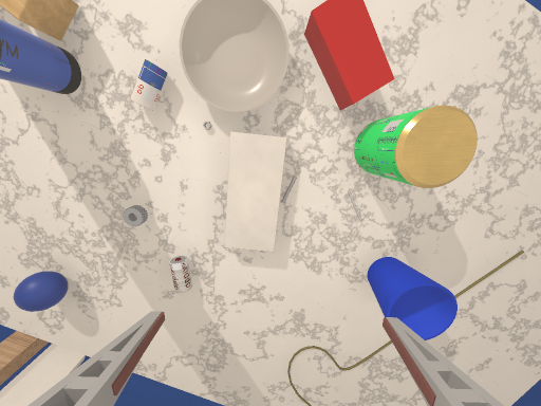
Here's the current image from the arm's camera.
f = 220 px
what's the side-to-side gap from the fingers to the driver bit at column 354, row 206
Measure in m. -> 0.118 to the right
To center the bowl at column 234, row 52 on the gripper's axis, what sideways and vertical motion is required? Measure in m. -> 0.051 to the left and 0.184 up
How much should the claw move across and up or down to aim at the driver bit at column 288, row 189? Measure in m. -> 0.020 to the right and 0.011 up
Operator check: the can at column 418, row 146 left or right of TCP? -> right
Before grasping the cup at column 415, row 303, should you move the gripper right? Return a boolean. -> true
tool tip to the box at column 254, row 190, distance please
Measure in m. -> 0.210
